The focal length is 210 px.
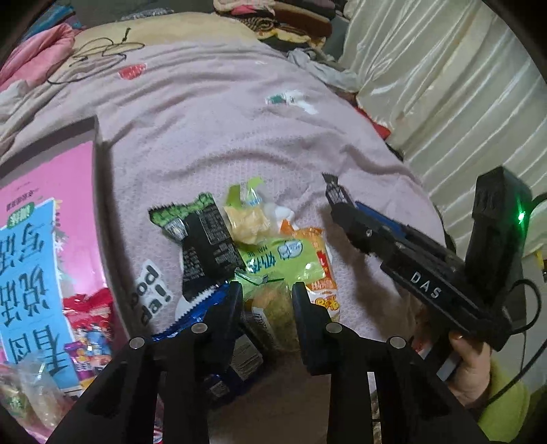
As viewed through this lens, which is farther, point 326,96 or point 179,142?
point 326,96

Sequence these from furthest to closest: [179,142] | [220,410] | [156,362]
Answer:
[179,142]
[220,410]
[156,362]

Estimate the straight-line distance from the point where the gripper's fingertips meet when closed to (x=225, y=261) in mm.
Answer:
37

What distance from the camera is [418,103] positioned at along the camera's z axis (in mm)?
878

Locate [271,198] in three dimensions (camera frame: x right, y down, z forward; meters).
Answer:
(0.002, -0.031, 0.187)

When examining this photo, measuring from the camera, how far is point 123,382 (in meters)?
0.046

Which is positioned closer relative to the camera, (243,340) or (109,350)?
(109,350)

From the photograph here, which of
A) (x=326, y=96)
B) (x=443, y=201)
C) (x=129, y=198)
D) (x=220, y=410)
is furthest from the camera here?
(x=443, y=201)

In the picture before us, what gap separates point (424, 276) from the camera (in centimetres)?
9.2

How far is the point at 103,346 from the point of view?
78 millimetres

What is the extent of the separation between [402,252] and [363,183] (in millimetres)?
193

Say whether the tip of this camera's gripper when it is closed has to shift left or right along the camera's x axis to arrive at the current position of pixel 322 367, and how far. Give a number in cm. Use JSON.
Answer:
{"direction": "right", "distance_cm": 1.9}

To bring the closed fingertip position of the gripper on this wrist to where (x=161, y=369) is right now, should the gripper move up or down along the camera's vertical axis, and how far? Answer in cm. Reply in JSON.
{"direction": "down", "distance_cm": 1.9}

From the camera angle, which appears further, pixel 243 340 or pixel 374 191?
pixel 374 191

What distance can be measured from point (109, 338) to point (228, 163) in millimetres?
169

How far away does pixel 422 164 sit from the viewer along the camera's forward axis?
1.061 m

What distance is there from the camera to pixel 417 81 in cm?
80.1

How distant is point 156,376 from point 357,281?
181 mm

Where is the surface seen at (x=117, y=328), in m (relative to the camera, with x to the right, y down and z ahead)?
(-0.091, 0.057, 0.093)

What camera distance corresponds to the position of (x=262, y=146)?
19.7cm

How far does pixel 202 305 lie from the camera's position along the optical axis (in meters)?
0.138

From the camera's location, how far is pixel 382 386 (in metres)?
0.055

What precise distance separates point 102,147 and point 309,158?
233 millimetres

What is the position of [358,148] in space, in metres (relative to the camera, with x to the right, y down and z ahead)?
(0.127, -0.122, 0.265)

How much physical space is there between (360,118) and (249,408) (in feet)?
1.618

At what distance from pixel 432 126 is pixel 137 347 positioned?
60.15 inches

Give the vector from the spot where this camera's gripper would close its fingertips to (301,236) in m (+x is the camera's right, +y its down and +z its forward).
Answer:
(0.026, -0.032, 0.037)
